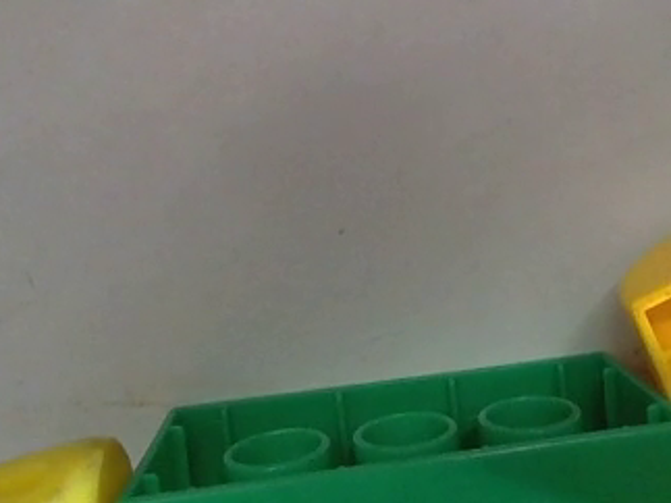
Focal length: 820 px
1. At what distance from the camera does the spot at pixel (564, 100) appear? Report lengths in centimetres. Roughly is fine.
11 centimetres
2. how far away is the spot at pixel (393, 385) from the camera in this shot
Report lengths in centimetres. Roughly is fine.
11 centimetres
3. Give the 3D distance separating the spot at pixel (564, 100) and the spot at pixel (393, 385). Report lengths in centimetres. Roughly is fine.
5 centimetres
